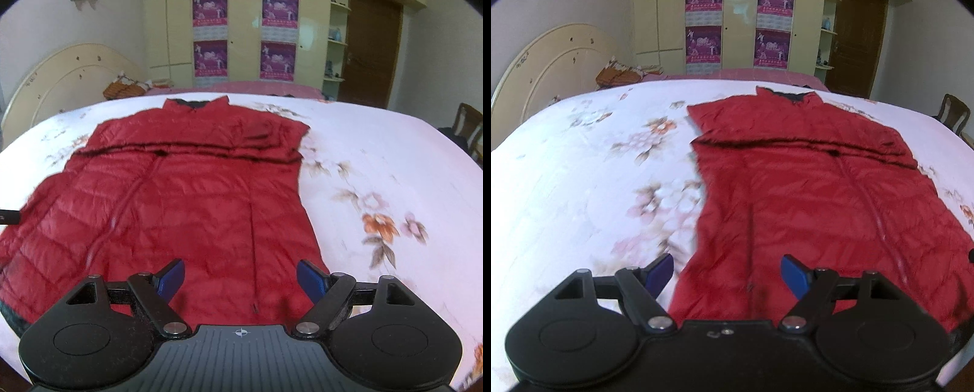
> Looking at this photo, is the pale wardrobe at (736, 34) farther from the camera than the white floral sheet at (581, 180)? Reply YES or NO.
YES
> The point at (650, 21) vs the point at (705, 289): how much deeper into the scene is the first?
Around 152.5 centimetres
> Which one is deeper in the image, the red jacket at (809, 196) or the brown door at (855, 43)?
The brown door
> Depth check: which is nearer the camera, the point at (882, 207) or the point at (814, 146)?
The point at (882, 207)
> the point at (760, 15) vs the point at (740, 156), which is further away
The point at (760, 15)
